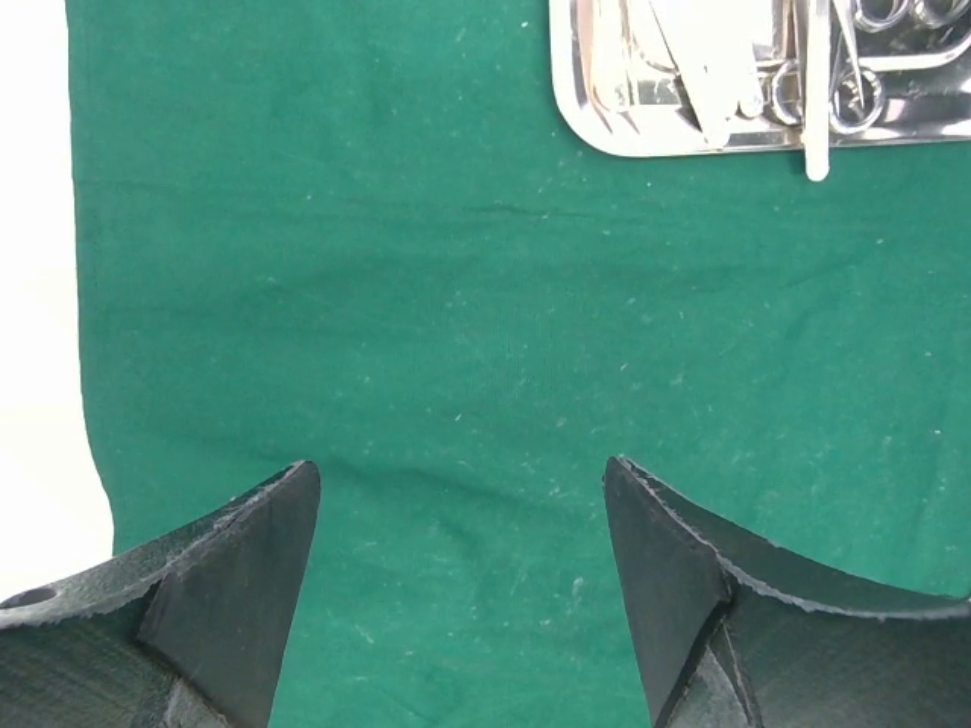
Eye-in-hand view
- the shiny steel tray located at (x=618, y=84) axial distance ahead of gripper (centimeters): 18.8
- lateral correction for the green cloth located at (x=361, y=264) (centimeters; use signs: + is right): -5.1
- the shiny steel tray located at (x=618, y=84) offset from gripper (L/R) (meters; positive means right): 0.064
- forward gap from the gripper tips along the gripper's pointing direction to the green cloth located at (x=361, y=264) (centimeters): 13.2
